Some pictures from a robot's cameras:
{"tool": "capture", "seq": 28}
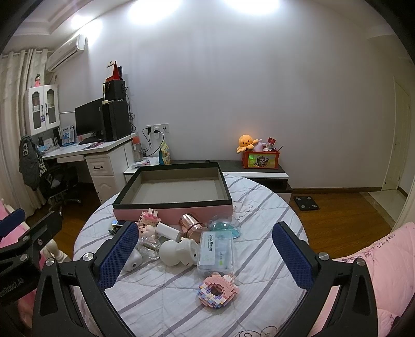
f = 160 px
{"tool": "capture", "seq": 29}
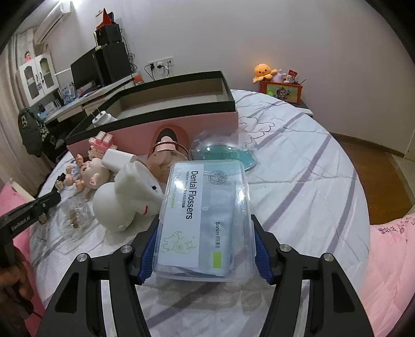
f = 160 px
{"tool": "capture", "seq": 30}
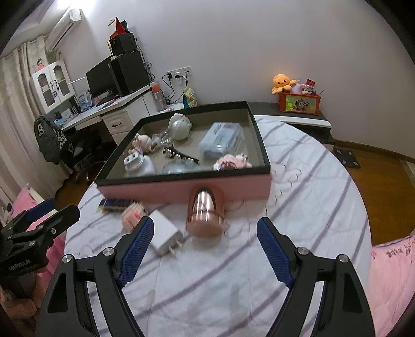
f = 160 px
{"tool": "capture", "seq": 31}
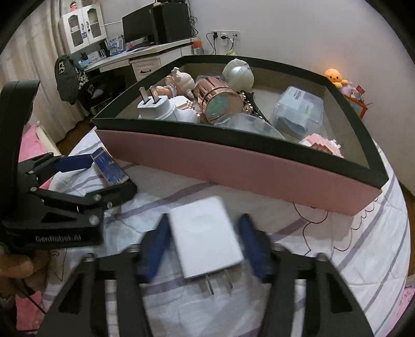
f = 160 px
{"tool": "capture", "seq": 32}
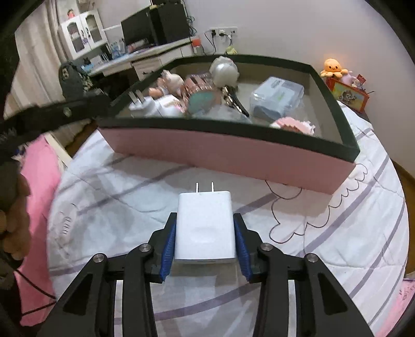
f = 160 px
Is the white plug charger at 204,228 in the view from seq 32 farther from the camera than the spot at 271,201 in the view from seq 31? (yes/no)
no

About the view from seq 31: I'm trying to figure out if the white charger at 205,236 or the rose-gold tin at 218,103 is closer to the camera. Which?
white charger

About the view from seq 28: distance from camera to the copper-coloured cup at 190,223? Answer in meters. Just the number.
0.30

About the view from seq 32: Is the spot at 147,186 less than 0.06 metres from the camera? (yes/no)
no

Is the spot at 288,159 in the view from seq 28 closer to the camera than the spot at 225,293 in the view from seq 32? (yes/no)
no

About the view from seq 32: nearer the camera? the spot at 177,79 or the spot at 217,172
spot at 217,172

